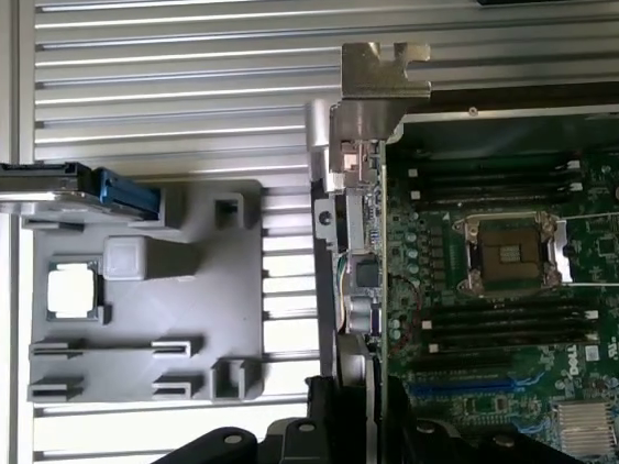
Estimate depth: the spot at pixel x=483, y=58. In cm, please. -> about 43.1 cm
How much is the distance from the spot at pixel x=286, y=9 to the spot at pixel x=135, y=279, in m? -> about 0.319 m
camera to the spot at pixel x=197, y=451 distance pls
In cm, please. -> about 8.7 cm
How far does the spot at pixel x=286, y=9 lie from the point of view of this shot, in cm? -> about 44.2 cm
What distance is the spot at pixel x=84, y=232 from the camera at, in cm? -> about 42.2 cm
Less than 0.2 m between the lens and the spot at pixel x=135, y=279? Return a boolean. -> false
